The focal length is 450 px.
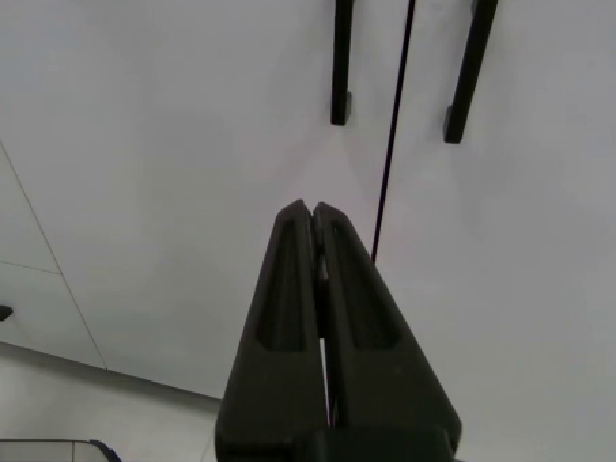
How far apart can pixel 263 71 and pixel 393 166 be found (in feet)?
0.382

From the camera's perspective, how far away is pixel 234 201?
0.397 m

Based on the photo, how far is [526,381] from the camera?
17.02 inches

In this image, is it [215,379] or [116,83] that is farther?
[215,379]

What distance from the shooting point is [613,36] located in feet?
0.806

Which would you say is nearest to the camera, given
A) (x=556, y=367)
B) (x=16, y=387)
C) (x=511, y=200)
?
(x=511, y=200)

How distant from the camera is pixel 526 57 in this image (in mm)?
262

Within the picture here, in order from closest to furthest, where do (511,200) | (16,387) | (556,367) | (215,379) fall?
(511,200)
(556,367)
(215,379)
(16,387)

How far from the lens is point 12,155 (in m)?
0.442

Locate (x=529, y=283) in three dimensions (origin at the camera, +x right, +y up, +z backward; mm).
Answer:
(176, -42, -362)

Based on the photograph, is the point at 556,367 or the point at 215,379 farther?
the point at 215,379

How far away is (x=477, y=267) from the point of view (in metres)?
0.365

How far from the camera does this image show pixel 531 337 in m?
0.398

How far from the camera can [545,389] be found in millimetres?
433

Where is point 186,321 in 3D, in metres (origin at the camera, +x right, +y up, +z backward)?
(-0.149, -0.112, -0.539)

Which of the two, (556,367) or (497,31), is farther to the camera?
(556,367)

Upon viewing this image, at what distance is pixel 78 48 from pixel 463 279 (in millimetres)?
365

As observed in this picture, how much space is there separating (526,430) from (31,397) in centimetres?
77.7

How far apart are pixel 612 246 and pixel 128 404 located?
2.411 ft

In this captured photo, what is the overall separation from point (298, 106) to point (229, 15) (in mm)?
77

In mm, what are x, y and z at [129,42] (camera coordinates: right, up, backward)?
(-135, 143, -328)

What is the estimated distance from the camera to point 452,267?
1.219 ft

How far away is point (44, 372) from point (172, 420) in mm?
274
